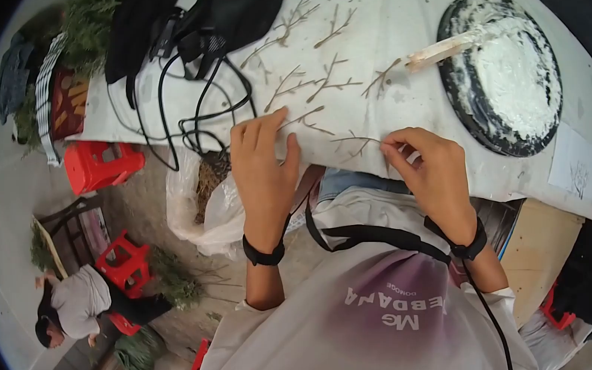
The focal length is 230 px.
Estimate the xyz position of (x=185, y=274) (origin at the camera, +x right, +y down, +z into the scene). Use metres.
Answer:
(-0.893, 0.693, 1.578)

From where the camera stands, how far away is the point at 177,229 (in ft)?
2.350

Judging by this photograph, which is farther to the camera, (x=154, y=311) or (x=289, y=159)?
(x=154, y=311)

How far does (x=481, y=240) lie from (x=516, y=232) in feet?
1.938

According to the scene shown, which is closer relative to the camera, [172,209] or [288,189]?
[288,189]

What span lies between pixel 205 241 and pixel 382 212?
2.040 ft

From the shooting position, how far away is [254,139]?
271mm

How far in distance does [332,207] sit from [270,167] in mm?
212

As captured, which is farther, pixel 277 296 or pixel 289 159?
pixel 277 296

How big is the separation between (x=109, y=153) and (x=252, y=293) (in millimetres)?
1718

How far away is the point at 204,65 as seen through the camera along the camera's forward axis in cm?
31.2

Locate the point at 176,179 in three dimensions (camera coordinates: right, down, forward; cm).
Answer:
(-40.0, -2.1, 69.1)

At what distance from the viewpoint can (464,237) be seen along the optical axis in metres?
0.218

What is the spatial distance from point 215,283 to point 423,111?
1668mm

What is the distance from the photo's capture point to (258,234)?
0.961 ft

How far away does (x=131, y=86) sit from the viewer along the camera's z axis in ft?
1.104

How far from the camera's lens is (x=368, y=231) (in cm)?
39.2

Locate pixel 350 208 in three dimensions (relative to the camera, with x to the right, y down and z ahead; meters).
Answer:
(0.100, 0.044, 0.416)

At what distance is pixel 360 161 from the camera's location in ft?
1.064

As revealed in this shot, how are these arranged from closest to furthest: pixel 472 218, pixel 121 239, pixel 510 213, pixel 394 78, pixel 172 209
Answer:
pixel 472 218 < pixel 394 78 < pixel 172 209 < pixel 510 213 < pixel 121 239

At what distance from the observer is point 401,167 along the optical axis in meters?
0.258

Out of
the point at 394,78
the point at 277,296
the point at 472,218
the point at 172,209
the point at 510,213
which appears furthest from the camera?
the point at 510,213

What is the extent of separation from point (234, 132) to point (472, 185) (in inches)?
14.57
